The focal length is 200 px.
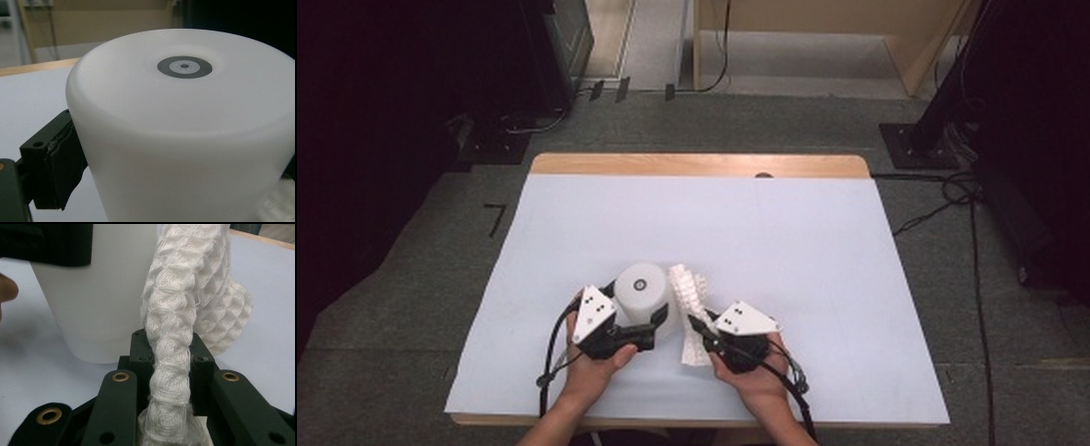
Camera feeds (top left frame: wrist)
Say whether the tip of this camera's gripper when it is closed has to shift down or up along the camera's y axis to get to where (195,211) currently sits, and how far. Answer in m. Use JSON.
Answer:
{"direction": "down", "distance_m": 0.023}

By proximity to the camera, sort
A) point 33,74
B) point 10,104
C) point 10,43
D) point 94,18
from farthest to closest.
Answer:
point 10,43
point 94,18
point 33,74
point 10,104

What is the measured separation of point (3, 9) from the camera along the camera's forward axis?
2734 mm

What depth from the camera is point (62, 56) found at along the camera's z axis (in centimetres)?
154.0

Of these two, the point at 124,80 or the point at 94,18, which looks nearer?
the point at 124,80

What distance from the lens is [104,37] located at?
1.618 metres

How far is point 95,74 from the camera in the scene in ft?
0.211

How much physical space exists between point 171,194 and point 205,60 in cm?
4.5

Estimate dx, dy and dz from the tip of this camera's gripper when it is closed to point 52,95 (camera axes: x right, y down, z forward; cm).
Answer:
(-15.7, -2.9, 19.0)

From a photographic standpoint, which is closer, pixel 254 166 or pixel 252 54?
pixel 254 166

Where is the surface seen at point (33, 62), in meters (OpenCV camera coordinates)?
(-0.849, -0.363, 1.529)

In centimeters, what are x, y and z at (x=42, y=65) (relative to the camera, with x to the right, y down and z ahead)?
(-21.5, -9.4, 42.1)

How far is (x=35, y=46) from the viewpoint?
4.678 ft

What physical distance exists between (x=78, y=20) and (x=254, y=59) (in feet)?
5.320

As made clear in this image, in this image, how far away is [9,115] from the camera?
0.845ft

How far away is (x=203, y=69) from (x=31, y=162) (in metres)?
0.064

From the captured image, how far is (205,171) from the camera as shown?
47 millimetres

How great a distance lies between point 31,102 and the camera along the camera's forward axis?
0.284m

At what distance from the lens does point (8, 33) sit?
2.771m

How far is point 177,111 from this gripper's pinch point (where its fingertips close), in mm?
62

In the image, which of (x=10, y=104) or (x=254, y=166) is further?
(x=10, y=104)

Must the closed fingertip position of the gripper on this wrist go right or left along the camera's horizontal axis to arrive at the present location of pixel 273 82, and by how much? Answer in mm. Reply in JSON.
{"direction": "right", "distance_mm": 21}

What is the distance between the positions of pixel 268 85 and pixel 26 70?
438 millimetres

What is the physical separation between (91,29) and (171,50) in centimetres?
163.9

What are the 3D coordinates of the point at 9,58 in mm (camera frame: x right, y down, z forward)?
(-1399, -531, 2089)

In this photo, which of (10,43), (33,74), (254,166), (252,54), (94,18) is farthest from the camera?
(10,43)
